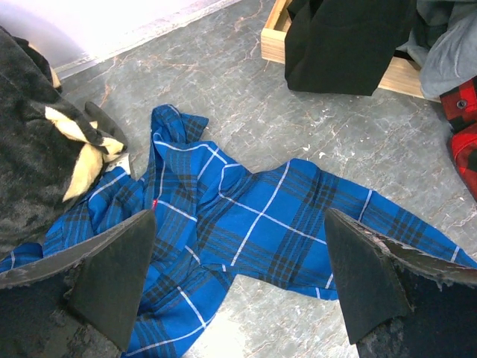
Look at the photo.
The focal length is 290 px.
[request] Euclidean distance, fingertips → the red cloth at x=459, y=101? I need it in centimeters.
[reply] 41.3 cm.
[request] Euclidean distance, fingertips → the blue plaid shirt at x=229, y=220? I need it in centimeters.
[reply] 24.7 cm.
